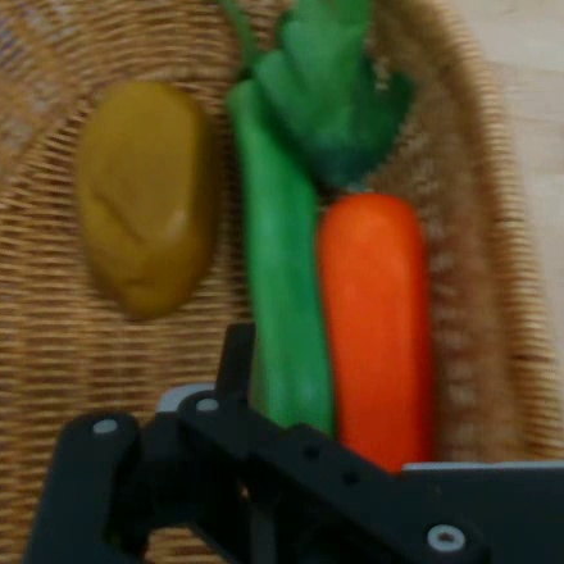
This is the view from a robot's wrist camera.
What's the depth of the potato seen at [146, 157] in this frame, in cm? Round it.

It's about 29 cm away.

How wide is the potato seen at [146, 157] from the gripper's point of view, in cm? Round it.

About 5 cm.

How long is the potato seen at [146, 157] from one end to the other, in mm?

That's around 93 mm.

